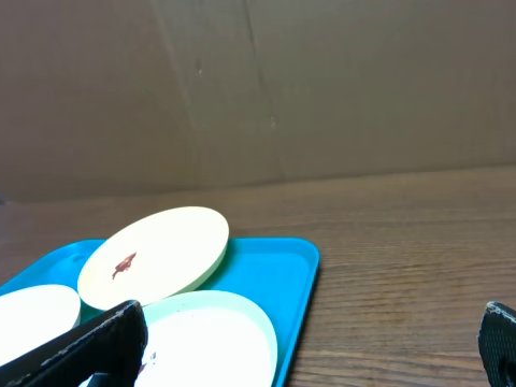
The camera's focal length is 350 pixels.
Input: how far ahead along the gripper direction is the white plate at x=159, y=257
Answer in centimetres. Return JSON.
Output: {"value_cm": 31.7}
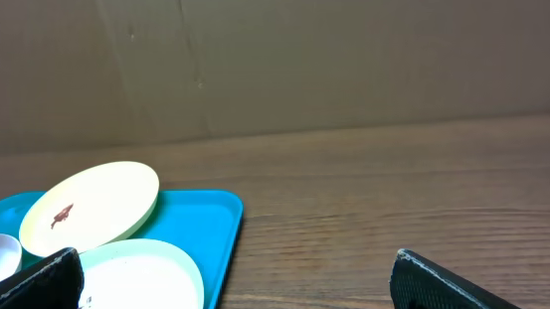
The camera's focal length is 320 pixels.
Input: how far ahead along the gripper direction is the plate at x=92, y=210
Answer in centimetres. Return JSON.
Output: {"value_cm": 31.3}
